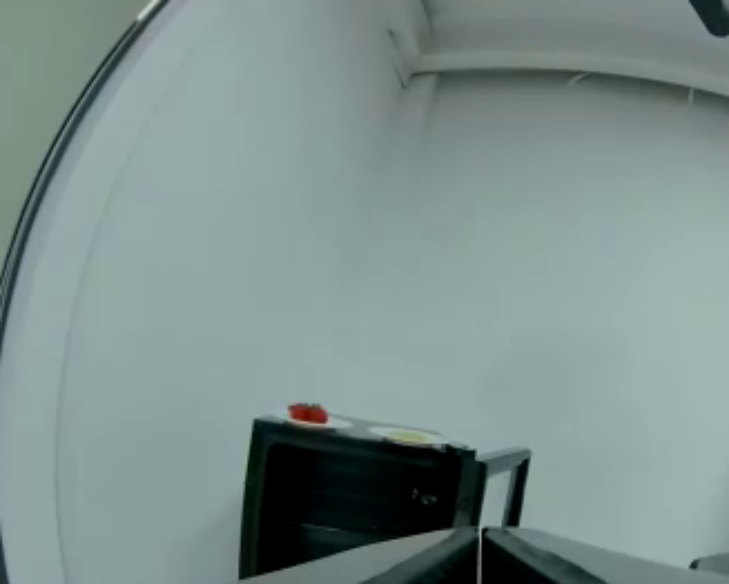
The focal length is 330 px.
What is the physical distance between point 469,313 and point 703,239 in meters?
1.000

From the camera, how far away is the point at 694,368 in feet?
2.536

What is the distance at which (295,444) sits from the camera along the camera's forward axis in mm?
548

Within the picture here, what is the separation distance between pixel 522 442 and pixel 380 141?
1456 mm

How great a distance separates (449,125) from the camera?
1577 mm

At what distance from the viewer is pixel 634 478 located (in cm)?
75.4

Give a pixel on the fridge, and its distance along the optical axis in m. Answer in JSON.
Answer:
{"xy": [351, 491], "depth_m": 0.566}

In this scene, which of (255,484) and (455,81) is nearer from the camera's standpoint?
(255,484)

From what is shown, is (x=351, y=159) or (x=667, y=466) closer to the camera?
(x=667, y=466)

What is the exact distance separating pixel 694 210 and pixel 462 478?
1.402 meters

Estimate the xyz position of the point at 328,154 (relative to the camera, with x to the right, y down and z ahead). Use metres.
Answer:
(-0.148, -0.516, 1.317)

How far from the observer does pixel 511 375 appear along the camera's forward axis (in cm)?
107.3

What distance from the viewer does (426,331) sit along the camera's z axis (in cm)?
127.3

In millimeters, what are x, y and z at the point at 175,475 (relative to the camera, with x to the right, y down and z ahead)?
(-516, 435, 788)

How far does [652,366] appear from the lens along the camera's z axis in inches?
33.55

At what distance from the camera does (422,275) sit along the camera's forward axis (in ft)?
4.464

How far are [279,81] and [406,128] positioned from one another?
0.744 meters

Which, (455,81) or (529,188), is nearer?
(529,188)
